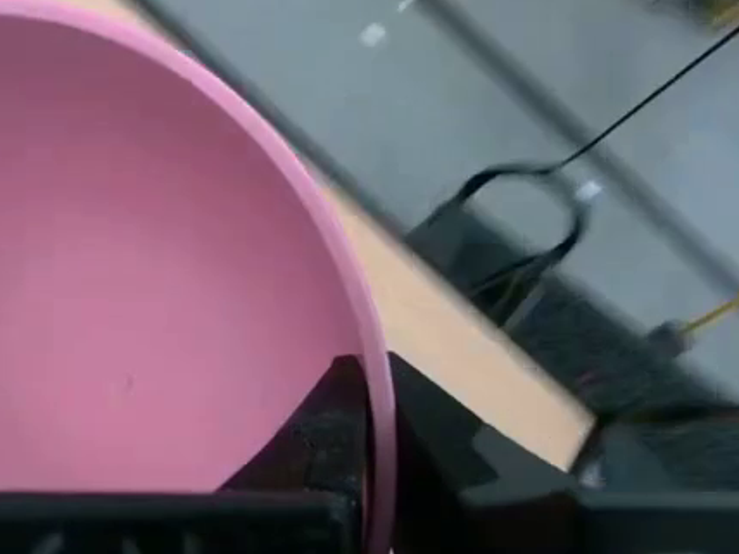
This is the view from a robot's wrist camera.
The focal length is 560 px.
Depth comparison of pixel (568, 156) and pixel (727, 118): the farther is pixel (727, 118).
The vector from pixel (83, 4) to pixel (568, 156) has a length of 149 centimeters.
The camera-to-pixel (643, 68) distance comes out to 180 centimeters.
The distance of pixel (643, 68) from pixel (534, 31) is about 39 centimeters.
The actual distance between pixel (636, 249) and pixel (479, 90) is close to 60 centimeters.
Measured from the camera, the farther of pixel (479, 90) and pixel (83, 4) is pixel (479, 90).
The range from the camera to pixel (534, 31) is 167 centimeters.
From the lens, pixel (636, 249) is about 159 centimeters away.
